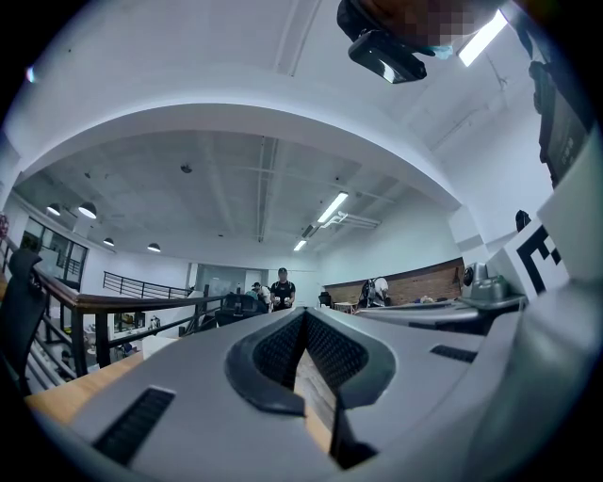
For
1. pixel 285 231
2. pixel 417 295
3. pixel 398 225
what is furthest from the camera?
pixel 285 231

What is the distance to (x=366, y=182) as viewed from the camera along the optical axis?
278.3 cm

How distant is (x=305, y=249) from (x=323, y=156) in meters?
4.484

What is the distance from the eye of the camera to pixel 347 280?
451.9 centimetres

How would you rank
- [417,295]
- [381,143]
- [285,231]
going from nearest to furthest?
1. [381,143]
2. [417,295]
3. [285,231]

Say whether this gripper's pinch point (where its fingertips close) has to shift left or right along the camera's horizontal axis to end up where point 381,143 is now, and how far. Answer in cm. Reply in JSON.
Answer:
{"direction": "right", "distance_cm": 66.3}

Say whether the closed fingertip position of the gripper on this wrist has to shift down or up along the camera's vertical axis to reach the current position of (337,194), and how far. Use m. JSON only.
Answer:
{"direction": "up", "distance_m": 0.944}

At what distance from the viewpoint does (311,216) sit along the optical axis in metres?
4.175

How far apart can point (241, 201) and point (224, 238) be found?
7.615 ft

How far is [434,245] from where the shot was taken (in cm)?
214.3

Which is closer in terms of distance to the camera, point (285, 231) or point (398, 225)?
point (398, 225)

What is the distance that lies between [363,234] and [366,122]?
11.105ft

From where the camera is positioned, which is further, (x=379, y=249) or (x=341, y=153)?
(x=379, y=249)

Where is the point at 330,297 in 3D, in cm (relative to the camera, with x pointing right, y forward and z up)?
(113.4, 535.6, -231.5)

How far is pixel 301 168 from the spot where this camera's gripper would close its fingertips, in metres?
2.925

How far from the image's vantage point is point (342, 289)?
4726 mm

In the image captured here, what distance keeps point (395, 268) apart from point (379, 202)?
5.513 ft

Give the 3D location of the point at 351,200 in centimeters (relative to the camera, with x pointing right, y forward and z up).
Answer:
(124.0, 334.1, 96.0)

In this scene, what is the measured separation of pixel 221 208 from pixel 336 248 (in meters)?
4.102

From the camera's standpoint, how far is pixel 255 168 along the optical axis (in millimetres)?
2537

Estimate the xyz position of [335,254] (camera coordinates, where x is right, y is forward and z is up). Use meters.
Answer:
(1.296, 5.279, -0.600)

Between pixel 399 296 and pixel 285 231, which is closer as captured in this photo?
pixel 399 296

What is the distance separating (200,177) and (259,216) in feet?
6.384

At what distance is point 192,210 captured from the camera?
3706 mm

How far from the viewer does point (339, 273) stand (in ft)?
16.209

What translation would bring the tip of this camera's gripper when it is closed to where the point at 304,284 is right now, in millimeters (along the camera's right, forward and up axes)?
(124, 5647, -1864)

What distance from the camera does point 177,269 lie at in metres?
4.283
